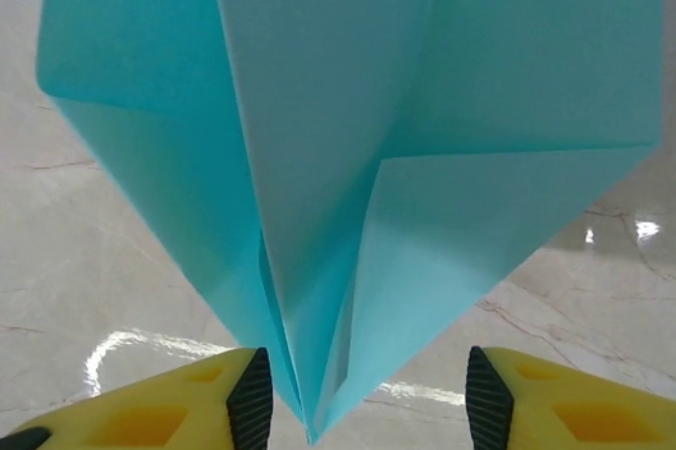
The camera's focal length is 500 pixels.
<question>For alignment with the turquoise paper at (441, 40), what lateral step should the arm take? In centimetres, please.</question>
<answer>Right by 1.5cm</answer>
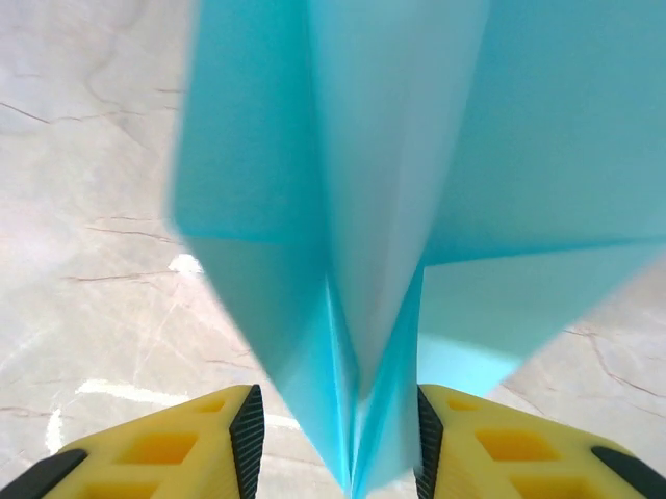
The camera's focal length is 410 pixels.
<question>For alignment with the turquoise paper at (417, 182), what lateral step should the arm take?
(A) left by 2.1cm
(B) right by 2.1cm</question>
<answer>(B)</answer>
